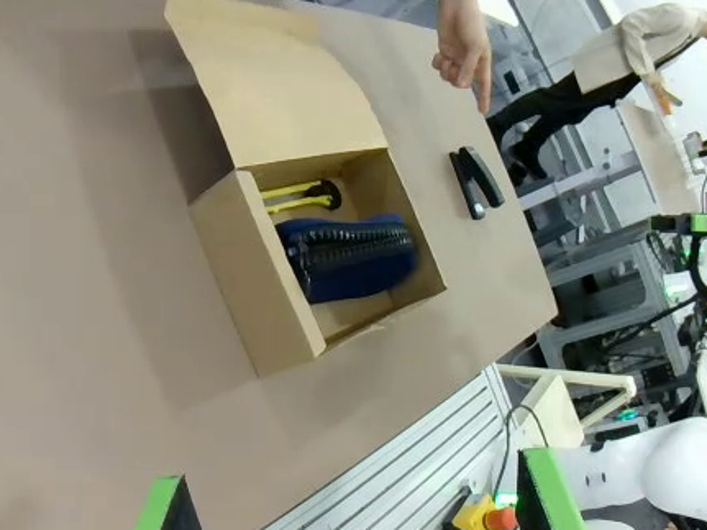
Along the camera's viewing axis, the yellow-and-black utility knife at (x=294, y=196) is 67.2 cm out.
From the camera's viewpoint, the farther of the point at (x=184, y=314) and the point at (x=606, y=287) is the point at (x=606, y=287).
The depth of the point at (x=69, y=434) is 41.2 cm.
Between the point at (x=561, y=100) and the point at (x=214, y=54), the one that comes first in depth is the point at (x=214, y=54).
